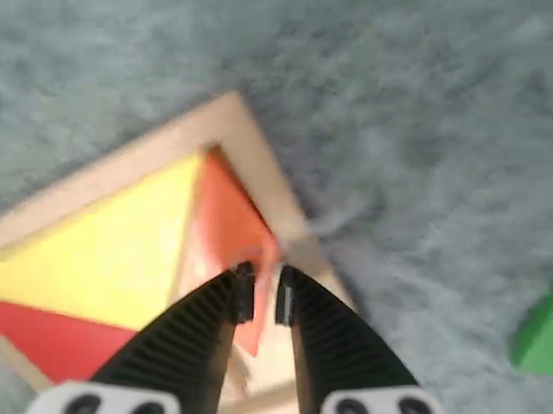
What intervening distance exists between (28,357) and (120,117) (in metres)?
0.093

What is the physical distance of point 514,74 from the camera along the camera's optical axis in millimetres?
97

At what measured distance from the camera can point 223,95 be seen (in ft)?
0.328

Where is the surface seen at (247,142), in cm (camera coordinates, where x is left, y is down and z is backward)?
(0.9, -1.6, -9.7)

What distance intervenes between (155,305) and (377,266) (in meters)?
0.071

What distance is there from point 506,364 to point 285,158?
0.116 m

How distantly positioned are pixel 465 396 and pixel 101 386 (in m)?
0.138

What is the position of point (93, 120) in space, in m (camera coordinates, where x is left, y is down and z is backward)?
(0.051, -0.023, -0.103)

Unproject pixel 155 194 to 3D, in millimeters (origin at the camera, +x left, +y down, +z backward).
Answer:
(35, -3, -105)

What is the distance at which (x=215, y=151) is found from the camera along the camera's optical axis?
99 millimetres

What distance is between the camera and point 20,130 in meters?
0.104

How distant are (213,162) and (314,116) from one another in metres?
0.029

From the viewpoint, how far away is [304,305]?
4.17 inches

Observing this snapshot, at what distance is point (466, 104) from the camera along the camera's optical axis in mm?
100

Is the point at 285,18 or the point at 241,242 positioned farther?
the point at 241,242

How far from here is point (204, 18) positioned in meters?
0.093

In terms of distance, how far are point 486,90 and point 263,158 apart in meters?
0.059

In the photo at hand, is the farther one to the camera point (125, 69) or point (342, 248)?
point (342, 248)

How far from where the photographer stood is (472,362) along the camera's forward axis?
0.144 m

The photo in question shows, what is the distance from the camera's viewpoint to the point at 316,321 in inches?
3.94

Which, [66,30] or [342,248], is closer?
[66,30]
